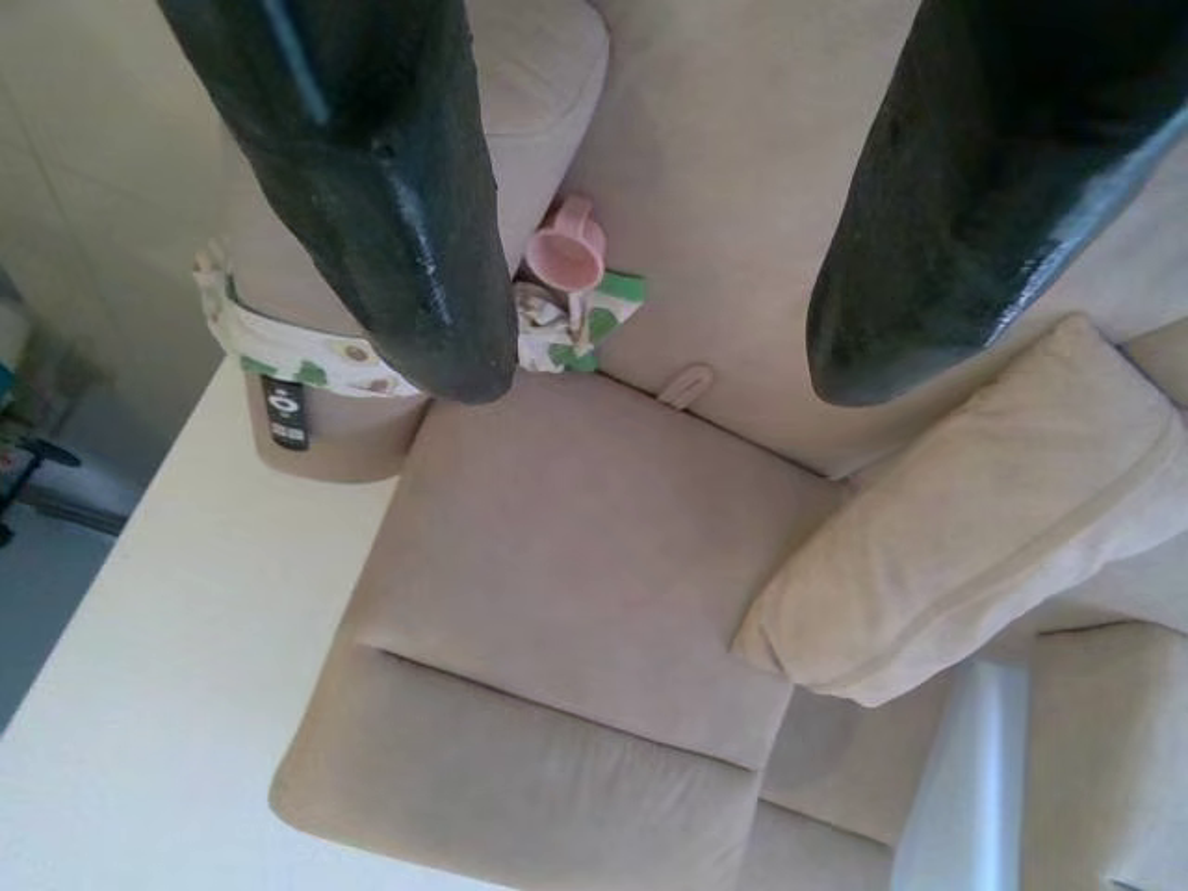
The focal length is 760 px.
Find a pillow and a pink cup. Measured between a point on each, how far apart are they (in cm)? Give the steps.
Pillow: at (1053, 477), depth ≈ 72.2 cm
Pink cup: at (567, 249), depth ≈ 72.0 cm
Gap in the image plane ≈ 51.5 cm
Depth gap = 72.2 − 72.0 = 0.2 cm
Straight-line distance = √(gap in the image plane² + depth gap²) = √(51.5² + 0.2²) = 51.5 cm
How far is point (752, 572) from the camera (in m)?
0.986
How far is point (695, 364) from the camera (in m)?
0.883
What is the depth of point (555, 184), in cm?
59.9
